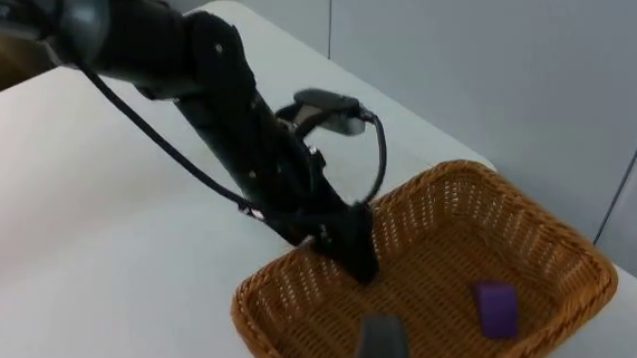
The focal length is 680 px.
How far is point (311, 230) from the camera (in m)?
0.576
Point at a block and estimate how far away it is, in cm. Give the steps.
Pixel: (495, 308)
Opposite edges: (494, 282), (499, 339)
Span in the image = sqrt((499 - 494)^2 + (339 - 282)^2) = 57 px
Real span: about 5.0 cm
Distance from the camera = focal length * real span / span in the image = 680 * 5.0 / 57 = 59.6 cm
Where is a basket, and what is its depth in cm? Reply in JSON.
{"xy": [261, 322], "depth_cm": 58.6}
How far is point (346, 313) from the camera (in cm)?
62.3
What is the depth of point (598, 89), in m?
0.637
